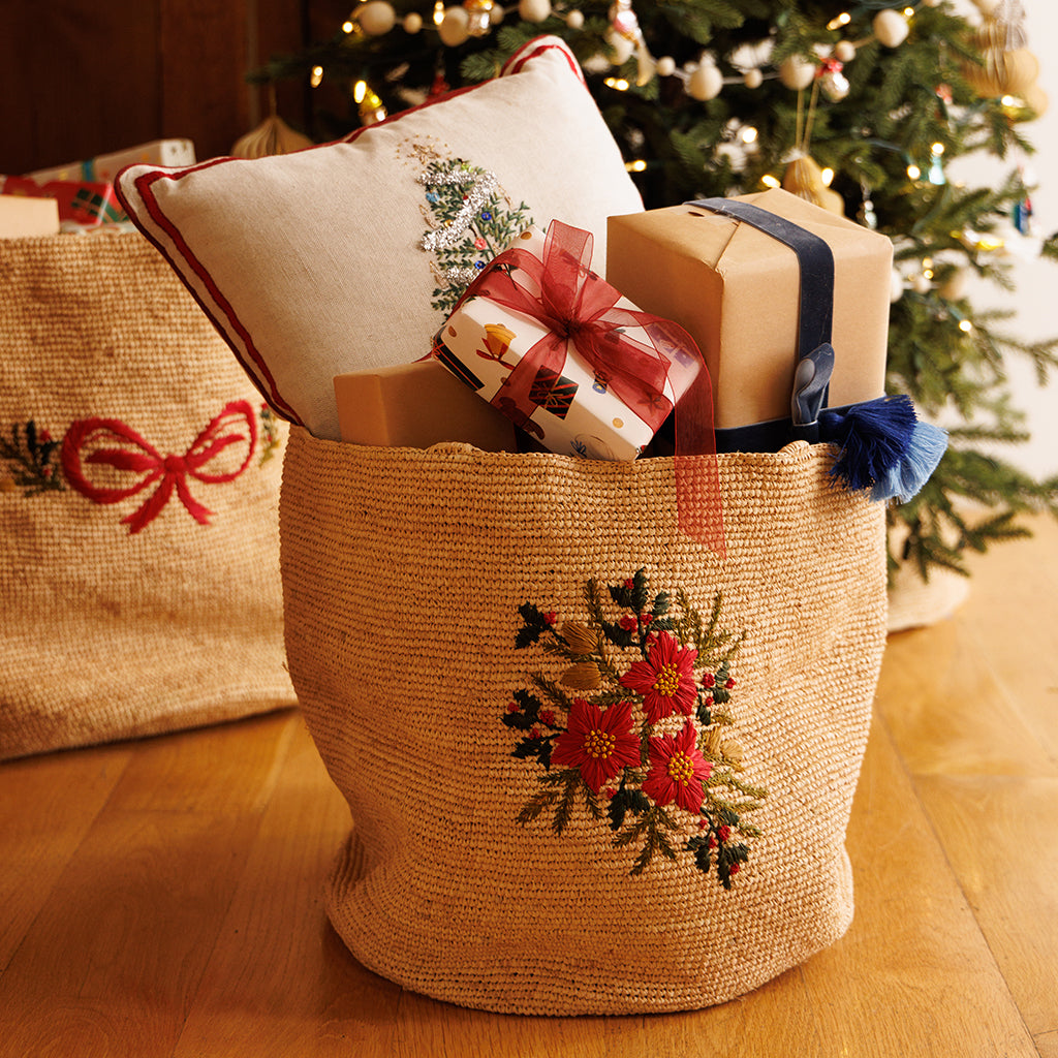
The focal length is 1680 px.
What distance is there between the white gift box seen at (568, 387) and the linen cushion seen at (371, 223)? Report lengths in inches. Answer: Around 8.7 in
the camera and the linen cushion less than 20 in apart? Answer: Nope
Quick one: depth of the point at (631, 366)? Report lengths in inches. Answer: Around 46.2 in
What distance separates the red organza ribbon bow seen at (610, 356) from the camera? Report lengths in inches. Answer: Around 46.4 in
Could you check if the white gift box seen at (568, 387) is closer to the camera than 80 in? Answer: Yep
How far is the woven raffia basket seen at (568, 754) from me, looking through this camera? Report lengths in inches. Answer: Around 46.5 in
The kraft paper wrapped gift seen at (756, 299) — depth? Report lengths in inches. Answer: Around 46.6 in
